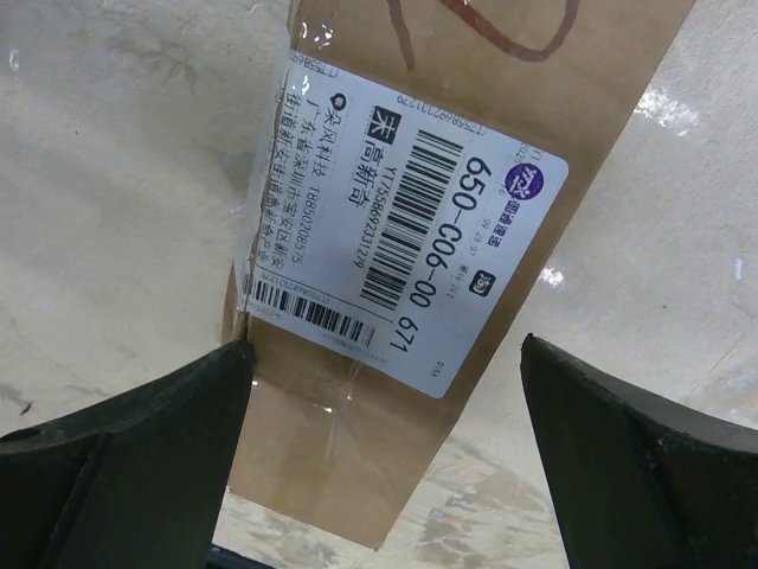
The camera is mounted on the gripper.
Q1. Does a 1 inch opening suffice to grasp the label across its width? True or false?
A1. False

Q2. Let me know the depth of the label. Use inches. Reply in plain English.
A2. About 4.4 inches from the camera.

